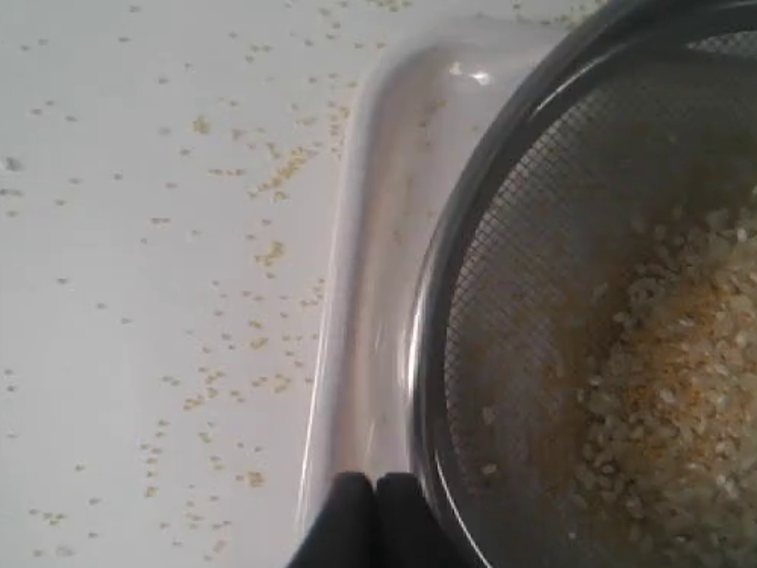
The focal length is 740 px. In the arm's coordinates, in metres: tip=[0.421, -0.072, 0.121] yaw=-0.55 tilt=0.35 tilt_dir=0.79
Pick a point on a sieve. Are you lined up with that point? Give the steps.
Sieve: at (672, 105)
Spot straight below the gripper: (340, 432)
Gap right in the image ≈ 0.090 m
Gap up in the image ≈ 0.092 m
Image right, in the arm's axes = (cos(yaw), sin(yaw)) = (cos(-0.55), sin(-0.55)) = (0.853, -0.523)
Image up, in the arm's axes = (-sin(yaw), cos(yaw)) = (0.523, 0.853)
Move = gap right · image right + gap up · image up = 0.090 · (0.853, -0.523) + 0.092 · (0.523, 0.853) = (0.125, 0.031) m
Goal = tip + move = (0.421, -0.072) + (0.125, 0.031) = (0.546, -0.041) m
Length of the move = √(0.125² + 0.031²) = 0.129 m
Lined up (within 0.02 m)? 0.129 ≥ 0.02, so no
